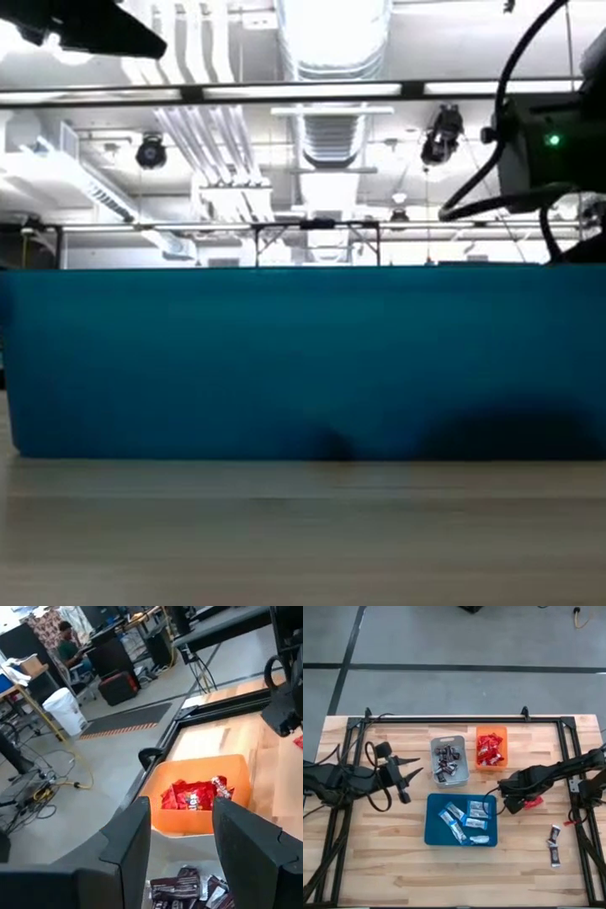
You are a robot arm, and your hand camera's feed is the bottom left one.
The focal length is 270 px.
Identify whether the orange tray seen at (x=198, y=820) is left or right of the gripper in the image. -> Right, I think.
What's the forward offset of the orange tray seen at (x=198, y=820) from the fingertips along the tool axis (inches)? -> The orange tray seen at (x=198, y=820): 10in.
